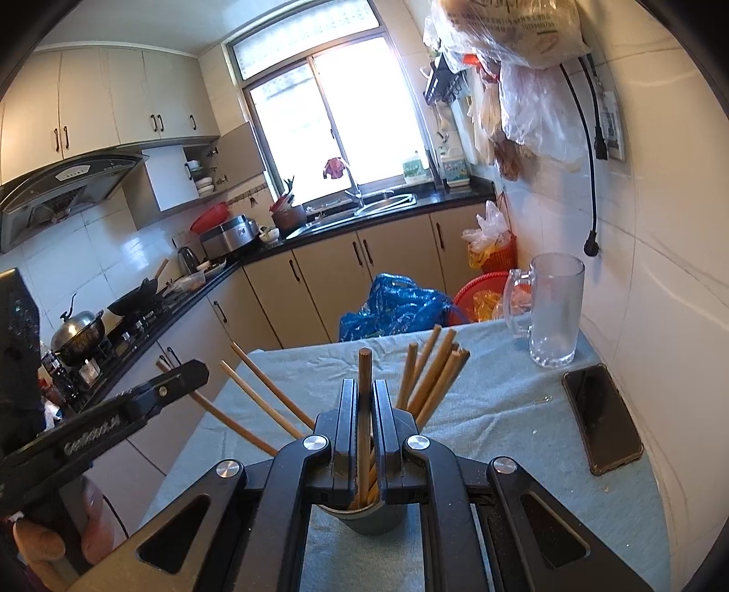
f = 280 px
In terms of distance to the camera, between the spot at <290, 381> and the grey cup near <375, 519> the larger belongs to the spot at <290, 381>.
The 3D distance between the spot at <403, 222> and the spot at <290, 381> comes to 102.0 cm.
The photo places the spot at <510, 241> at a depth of 99.0 cm.
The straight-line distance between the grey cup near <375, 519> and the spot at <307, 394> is 28.9 cm.
